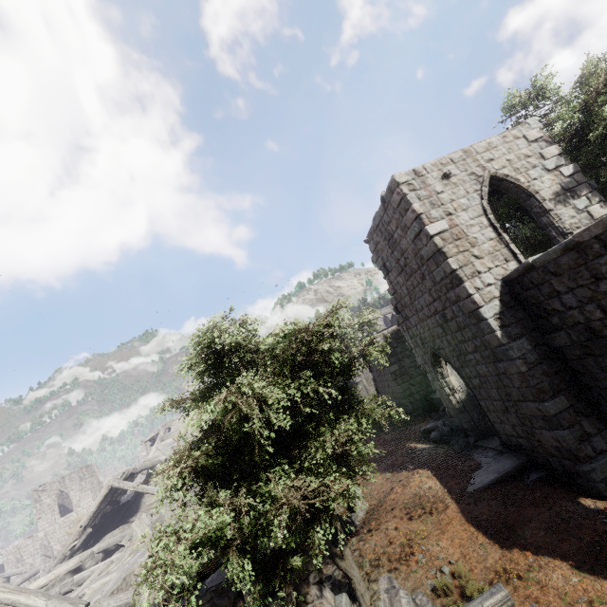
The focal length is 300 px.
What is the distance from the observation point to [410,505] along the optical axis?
9.41 metres

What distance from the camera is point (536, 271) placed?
792 centimetres

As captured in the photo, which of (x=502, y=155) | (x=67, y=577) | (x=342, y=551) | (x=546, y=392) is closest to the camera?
(x=342, y=551)

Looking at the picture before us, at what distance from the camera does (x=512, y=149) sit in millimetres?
10516

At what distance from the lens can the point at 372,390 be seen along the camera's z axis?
34375mm

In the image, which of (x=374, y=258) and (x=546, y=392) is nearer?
(x=546, y=392)

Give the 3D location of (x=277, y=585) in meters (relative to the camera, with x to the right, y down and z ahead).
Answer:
(-0.47, 5.05, 5.43)

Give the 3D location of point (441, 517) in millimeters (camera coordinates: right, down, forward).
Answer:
(3975, 6161, 8742)

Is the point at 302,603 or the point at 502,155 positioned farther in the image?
the point at 502,155

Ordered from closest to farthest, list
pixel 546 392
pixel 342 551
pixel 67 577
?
pixel 342 551 < pixel 546 392 < pixel 67 577

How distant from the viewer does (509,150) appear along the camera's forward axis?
10.5 meters

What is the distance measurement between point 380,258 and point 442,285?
3743 mm

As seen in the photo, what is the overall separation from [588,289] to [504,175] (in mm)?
5079

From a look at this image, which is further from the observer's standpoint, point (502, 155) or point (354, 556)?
point (502, 155)

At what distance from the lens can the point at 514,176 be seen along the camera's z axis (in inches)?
396

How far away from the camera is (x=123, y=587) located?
10344mm

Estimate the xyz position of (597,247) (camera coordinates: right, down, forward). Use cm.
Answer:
(617, -118, 636)

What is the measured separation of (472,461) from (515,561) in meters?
4.57

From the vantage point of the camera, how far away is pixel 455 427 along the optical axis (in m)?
13.5

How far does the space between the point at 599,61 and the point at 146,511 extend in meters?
35.8

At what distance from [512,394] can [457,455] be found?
444cm

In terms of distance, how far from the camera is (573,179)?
10133 mm

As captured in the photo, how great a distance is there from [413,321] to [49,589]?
69.0 ft
